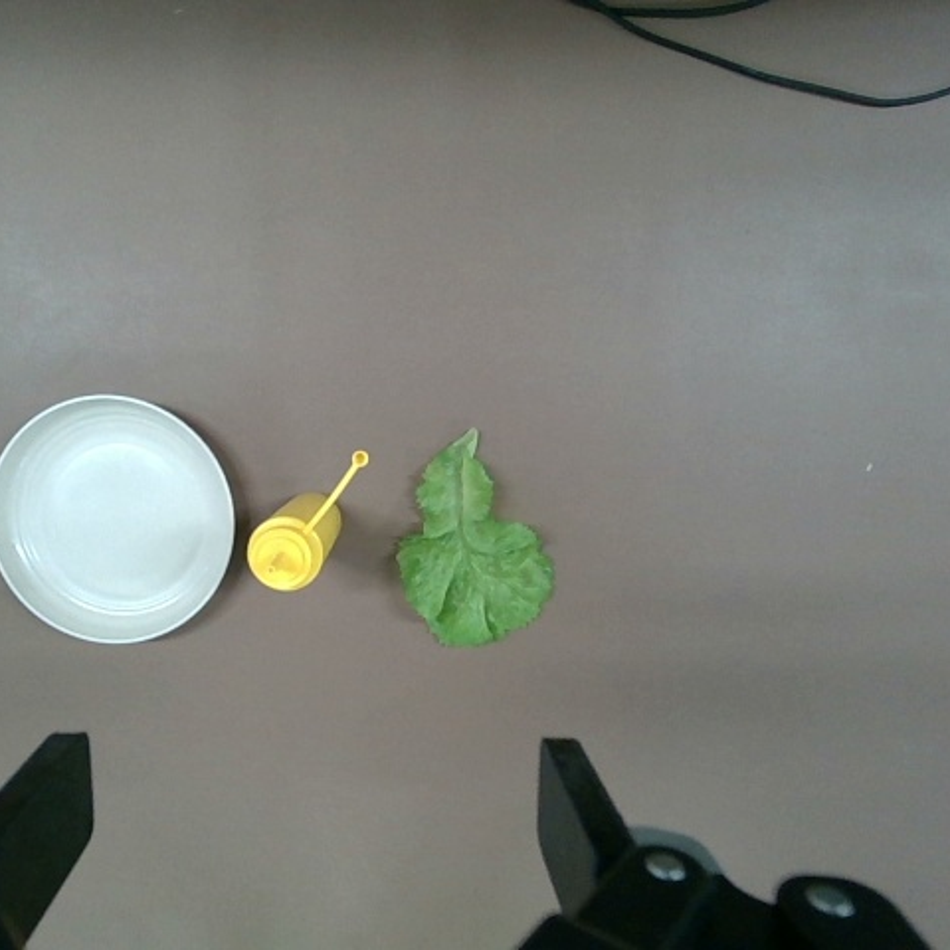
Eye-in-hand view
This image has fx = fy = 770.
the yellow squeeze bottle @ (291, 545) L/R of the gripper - Left
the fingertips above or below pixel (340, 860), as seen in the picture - Above
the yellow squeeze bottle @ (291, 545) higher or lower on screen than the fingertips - Higher
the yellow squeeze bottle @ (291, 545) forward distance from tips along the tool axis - 30.2 centimetres
